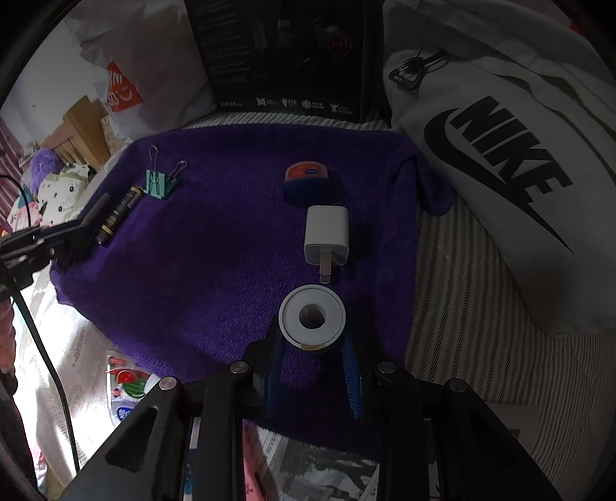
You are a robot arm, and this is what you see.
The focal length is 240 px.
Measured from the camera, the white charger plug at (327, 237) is 13.3 cm away.
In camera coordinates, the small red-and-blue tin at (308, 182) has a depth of 16.4 cm.
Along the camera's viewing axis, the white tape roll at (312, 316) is 10.7 cm out.
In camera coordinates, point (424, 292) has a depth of 14.7 cm.
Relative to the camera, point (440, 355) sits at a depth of 12.6 cm.
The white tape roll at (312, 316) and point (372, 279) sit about 5.6 cm from each other.
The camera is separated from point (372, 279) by 14.6 cm.
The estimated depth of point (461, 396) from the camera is 5.6 cm.
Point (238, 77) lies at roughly 22.1 cm from the camera.
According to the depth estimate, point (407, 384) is 6.5 cm from the camera.
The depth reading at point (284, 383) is 12.2 cm.
